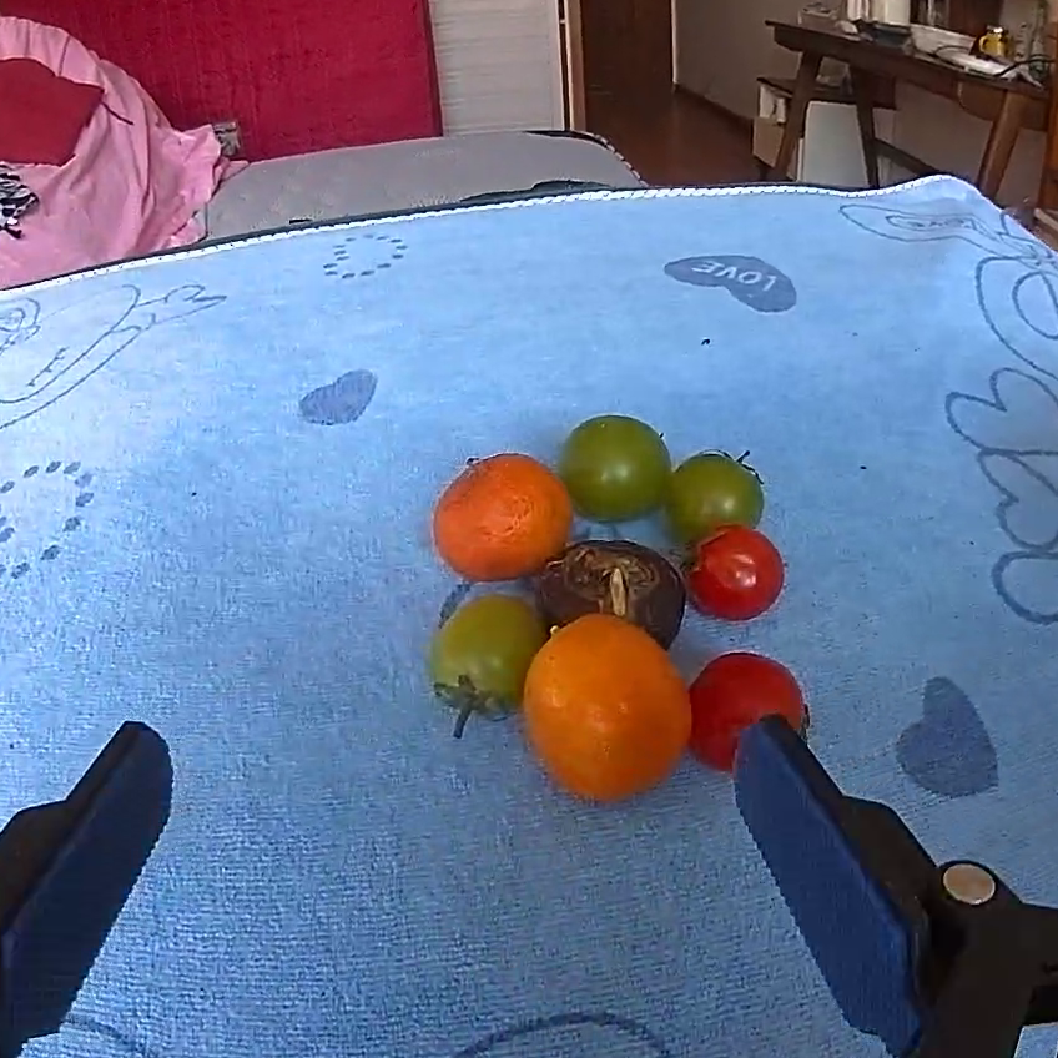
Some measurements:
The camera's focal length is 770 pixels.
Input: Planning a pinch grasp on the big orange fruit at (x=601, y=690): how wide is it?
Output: 0.036 meters
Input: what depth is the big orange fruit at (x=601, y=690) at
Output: 0.158 meters
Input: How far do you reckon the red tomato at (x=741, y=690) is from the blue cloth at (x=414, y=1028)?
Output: 0.104 meters
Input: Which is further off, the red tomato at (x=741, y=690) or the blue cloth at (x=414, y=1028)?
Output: the red tomato
